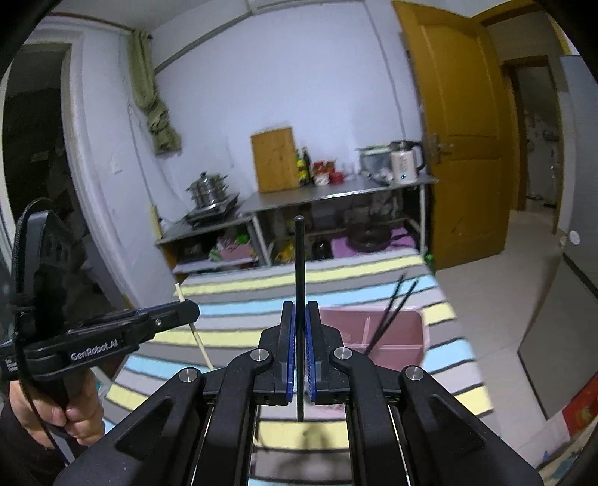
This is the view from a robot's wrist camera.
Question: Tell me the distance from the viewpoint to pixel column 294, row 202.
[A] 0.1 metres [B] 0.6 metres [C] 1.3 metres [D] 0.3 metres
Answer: C

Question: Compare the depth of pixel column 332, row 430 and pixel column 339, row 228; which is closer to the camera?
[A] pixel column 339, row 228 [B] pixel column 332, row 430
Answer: B

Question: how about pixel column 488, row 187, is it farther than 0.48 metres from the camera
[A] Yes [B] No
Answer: A

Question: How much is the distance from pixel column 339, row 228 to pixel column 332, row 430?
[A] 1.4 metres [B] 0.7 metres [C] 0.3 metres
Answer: A

